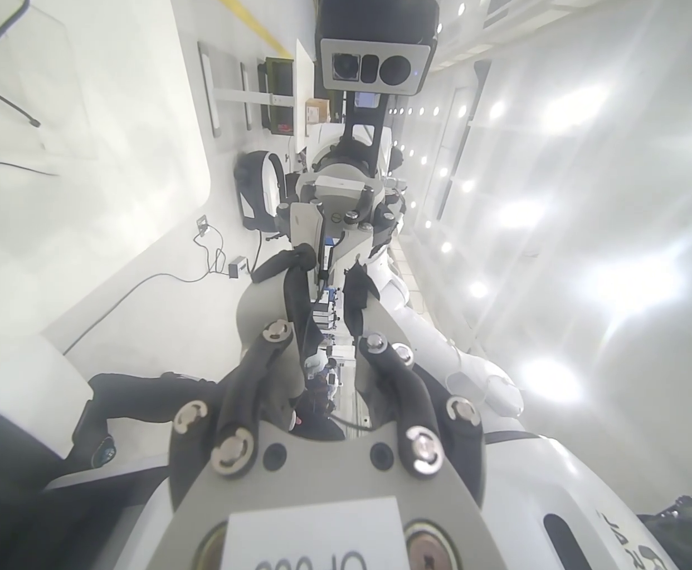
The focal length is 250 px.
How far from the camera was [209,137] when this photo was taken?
1603 millimetres

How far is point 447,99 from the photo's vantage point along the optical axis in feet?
18.839

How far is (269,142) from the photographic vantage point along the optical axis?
106.14 inches

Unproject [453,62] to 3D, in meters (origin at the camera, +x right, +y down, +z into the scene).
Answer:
(2.312, -4.827, 5.379)

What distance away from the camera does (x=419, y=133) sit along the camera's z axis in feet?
20.875

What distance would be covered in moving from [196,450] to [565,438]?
17.988ft

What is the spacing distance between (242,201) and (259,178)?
31.3 cm

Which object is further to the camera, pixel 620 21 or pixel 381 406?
pixel 620 21

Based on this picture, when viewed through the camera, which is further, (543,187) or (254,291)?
(543,187)

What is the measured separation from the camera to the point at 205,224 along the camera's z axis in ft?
5.370

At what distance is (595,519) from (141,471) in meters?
0.597

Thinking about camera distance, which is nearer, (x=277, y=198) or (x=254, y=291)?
(x=254, y=291)

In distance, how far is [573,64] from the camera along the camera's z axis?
367.7 centimetres

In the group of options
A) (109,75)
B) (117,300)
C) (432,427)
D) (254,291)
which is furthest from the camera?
(117,300)

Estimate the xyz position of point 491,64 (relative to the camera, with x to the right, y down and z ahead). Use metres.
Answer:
(2.770, -4.239, 4.793)

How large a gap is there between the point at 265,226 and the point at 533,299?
435.2cm

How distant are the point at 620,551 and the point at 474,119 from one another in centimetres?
656.6

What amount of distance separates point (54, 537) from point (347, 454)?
70.9 centimetres

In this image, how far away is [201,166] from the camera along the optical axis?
1.427 ft

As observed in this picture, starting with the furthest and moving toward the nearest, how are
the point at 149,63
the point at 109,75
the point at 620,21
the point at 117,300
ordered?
1. the point at 620,21
2. the point at 117,300
3. the point at 149,63
4. the point at 109,75

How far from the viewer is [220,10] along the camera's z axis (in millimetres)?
1606

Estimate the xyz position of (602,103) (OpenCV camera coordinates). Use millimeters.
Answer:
(3411, -2430, 3425)

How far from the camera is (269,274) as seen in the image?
0.383 feet
